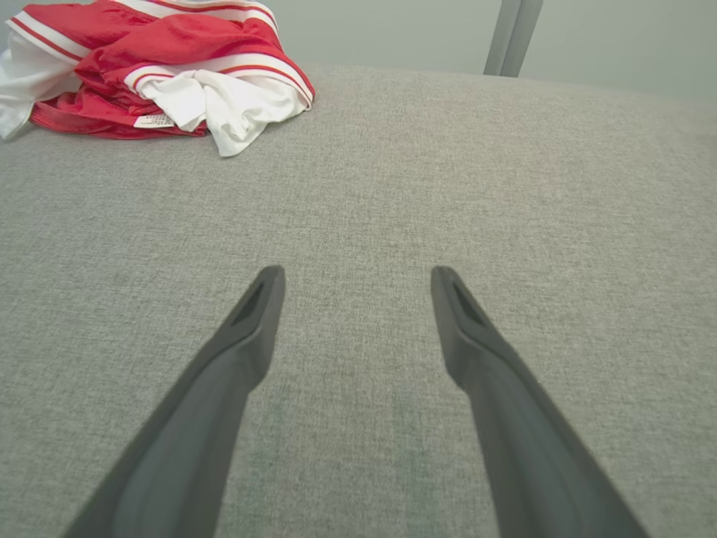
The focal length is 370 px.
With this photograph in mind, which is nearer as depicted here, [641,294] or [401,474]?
[401,474]

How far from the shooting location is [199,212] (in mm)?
201

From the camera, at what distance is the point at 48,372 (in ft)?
0.47

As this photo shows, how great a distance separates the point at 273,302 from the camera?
9.2 centimetres

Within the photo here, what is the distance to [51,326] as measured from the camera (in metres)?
0.15

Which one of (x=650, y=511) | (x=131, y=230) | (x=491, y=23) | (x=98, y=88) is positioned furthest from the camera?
(x=491, y=23)

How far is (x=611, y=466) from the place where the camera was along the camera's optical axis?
13.5 centimetres

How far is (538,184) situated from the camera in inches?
9.00

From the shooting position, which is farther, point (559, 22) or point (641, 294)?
point (559, 22)

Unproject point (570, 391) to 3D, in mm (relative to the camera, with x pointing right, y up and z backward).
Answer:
(85, -49, -149)

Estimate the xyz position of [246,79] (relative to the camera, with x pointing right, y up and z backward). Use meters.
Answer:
(-0.084, 0.142, -0.264)

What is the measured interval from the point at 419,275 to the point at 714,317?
14.0 cm

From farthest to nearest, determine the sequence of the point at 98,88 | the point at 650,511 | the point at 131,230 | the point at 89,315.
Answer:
the point at 98,88 > the point at 131,230 > the point at 89,315 > the point at 650,511

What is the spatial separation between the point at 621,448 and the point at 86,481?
194 millimetres

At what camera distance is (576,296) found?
17.6cm

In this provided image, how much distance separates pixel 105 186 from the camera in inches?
8.43

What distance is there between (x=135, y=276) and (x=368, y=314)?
11.4 cm

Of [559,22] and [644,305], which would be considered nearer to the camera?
[644,305]

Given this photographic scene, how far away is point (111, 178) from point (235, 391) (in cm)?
21.1

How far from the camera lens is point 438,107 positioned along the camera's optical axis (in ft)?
0.97

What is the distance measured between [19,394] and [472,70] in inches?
29.74

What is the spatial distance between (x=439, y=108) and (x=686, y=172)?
7.05 inches

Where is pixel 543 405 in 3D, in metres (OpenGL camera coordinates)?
(0.033, -0.024, -0.066)
